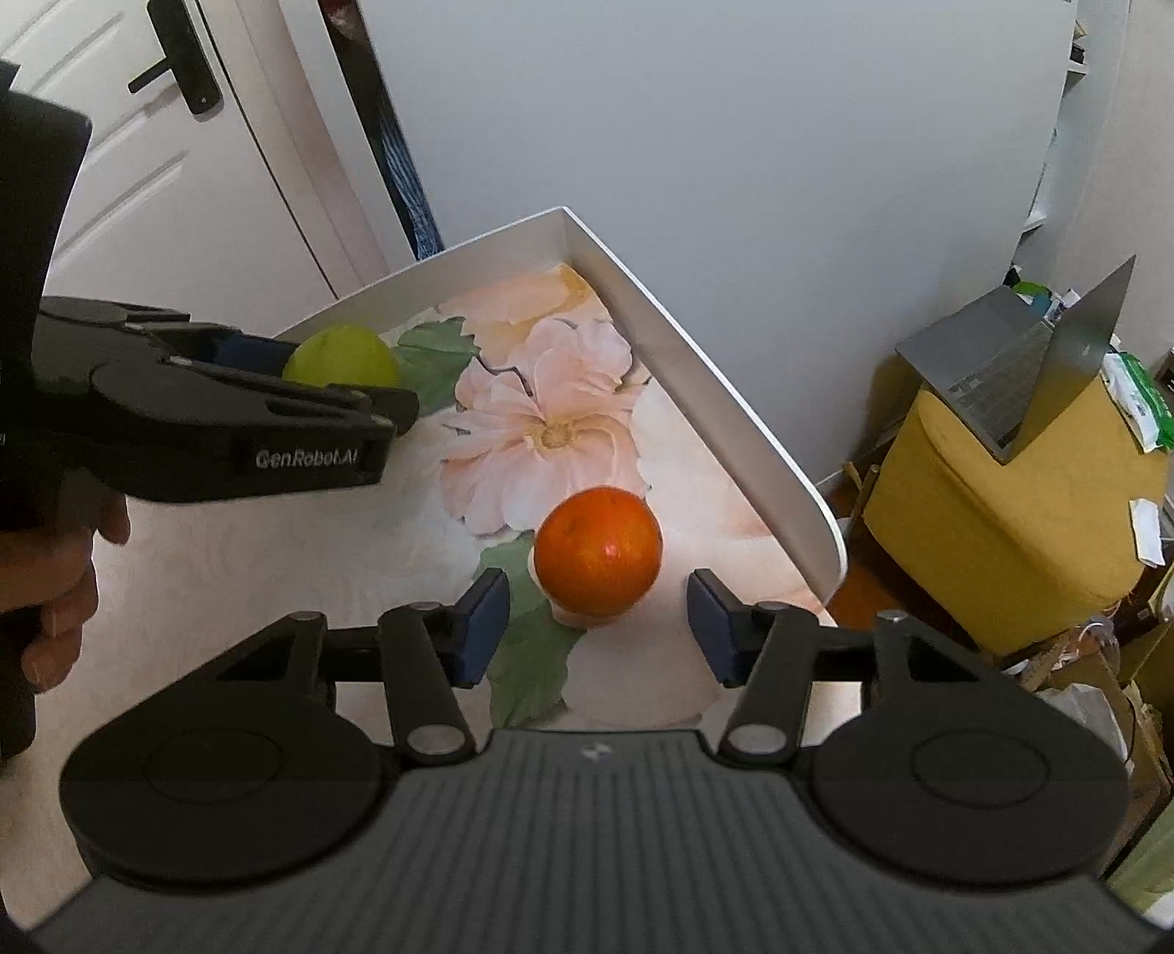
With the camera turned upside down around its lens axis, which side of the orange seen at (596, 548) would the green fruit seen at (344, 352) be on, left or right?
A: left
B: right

B

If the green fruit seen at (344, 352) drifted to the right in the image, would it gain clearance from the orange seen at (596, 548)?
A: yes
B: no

B

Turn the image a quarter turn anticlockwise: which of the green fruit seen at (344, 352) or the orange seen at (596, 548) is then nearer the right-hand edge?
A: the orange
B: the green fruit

A

